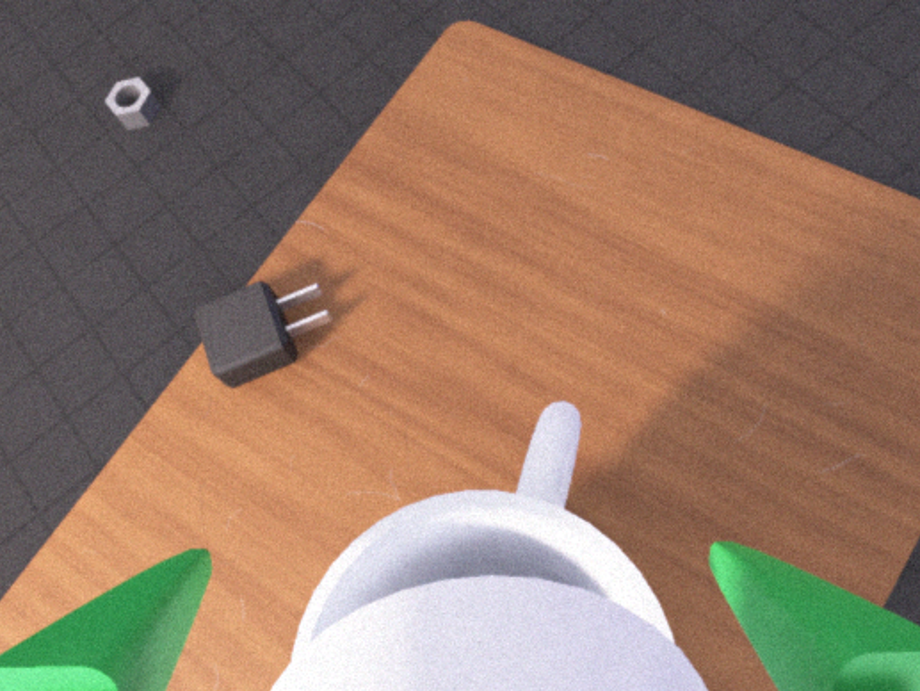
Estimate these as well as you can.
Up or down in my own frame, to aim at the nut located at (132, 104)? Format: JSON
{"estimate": "up"}
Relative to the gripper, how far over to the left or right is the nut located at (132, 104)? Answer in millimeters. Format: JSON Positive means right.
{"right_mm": -145}
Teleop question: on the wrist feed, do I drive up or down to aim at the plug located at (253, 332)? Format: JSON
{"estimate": "up"}
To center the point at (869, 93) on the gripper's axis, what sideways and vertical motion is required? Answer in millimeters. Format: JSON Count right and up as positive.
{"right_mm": 171, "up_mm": 105}
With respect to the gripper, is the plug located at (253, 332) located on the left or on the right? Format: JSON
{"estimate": "left"}
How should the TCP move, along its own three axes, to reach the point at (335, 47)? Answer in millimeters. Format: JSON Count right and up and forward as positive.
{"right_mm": -47, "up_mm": 128, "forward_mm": 244}
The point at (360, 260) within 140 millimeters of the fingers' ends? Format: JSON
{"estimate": false}
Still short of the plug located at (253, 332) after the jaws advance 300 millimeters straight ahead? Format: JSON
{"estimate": false}
